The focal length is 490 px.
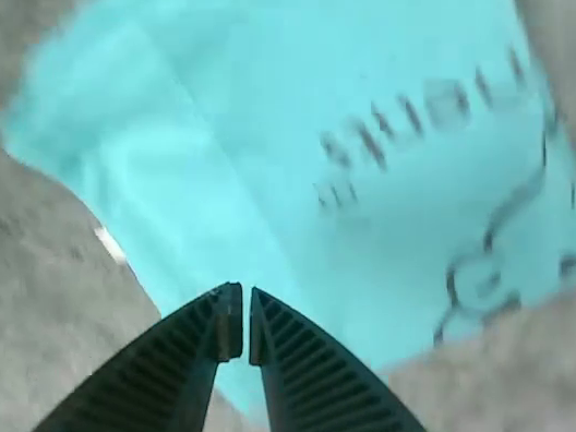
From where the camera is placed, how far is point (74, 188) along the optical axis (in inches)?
7.31

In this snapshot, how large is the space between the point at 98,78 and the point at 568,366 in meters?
0.23

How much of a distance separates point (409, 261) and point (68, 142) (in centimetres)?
14.1

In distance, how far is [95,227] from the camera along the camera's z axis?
0.19m

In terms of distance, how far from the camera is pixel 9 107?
0.559 feet

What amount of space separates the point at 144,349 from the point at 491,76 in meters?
0.15

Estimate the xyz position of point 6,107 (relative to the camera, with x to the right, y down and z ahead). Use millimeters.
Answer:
(-99, -38, 170)

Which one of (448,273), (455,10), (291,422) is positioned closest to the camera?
(291,422)

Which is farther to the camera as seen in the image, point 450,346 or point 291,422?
point 450,346

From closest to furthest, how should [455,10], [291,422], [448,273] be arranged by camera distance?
[291,422] → [455,10] → [448,273]

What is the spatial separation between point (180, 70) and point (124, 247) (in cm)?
7.5

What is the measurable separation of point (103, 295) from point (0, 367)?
2.57 inches

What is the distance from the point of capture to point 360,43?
168mm

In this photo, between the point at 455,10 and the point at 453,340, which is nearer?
the point at 455,10

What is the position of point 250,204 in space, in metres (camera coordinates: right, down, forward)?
(-0.015, -0.004, 0.192)

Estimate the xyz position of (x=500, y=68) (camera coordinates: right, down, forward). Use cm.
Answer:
(7.3, -5.1, 17.5)

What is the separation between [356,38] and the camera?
6.58 inches

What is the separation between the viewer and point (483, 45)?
0.562ft

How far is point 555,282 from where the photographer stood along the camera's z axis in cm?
21.4

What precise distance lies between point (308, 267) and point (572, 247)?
0.11 metres

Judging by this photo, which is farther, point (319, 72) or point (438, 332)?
point (438, 332)

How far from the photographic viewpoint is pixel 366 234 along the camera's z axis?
0.657 ft

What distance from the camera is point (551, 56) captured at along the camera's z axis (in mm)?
176
